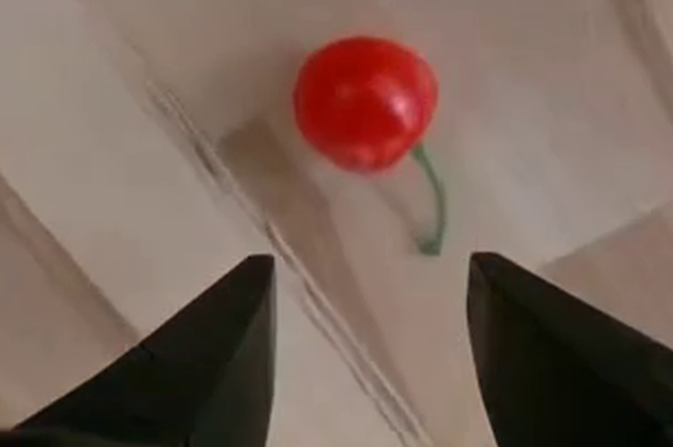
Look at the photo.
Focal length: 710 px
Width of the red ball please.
2.5 centimeters
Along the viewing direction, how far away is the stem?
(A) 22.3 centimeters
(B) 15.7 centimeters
B
